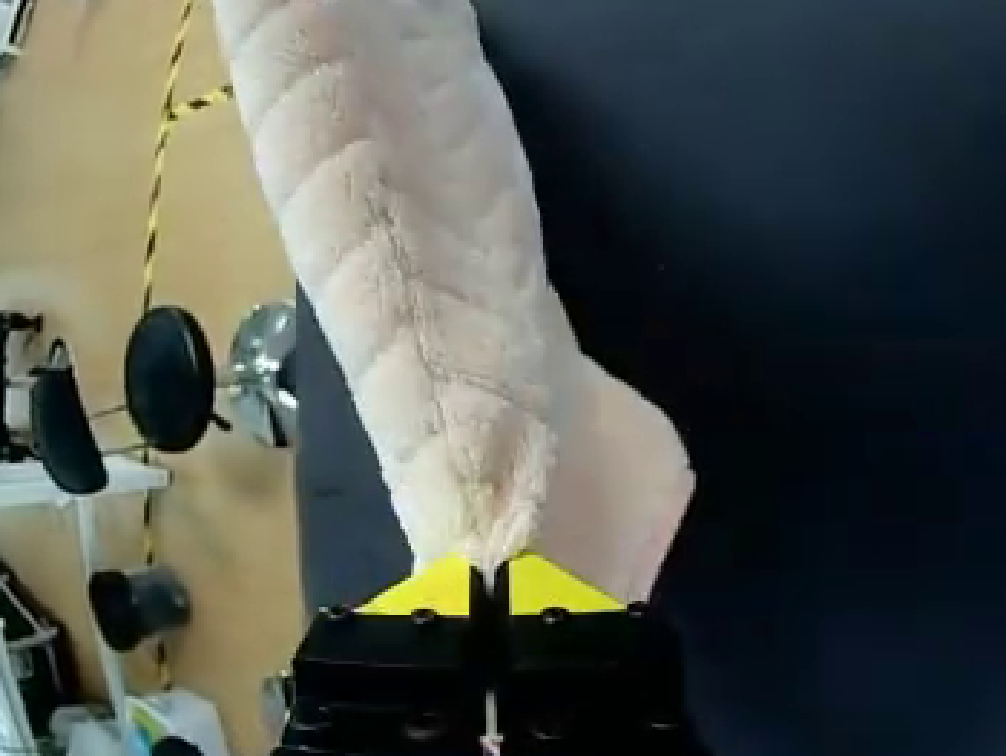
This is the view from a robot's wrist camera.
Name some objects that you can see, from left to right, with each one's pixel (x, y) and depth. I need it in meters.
- black trash bin: [127, 607], 1.498 m
- black office chair: [173, 389], 1.150 m

